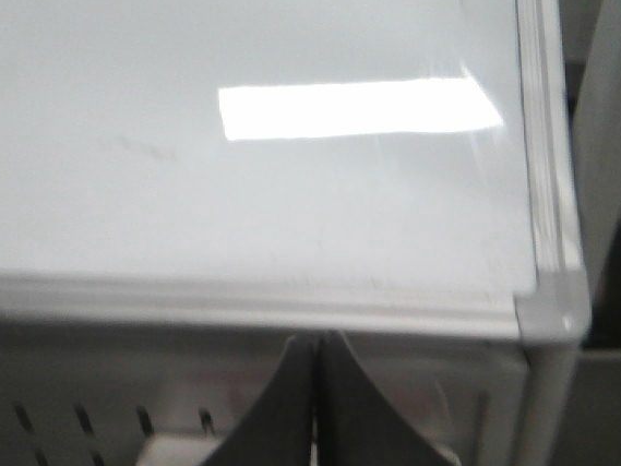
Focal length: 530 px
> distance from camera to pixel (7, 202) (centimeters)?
25.3cm
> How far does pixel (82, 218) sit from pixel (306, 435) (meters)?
0.206m
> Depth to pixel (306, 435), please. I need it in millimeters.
77mm
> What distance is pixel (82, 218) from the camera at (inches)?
9.9in
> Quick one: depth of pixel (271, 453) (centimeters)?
7.2cm
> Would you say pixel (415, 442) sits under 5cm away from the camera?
nope
